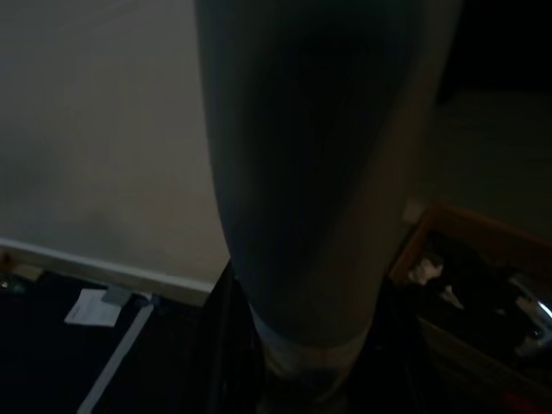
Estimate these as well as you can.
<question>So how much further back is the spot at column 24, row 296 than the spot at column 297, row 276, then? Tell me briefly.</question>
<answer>Something like 86.9 cm.</answer>
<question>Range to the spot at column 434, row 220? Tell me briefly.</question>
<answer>79.9 cm or so.</answer>
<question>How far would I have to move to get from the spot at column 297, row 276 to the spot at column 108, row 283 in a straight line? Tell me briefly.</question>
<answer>About 98.1 cm.</answer>
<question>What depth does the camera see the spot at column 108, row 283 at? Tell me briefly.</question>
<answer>The camera is 91.7 cm from the spot at column 108, row 283.</answer>
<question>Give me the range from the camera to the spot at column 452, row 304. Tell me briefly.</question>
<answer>Depth: 68.0 cm.</answer>
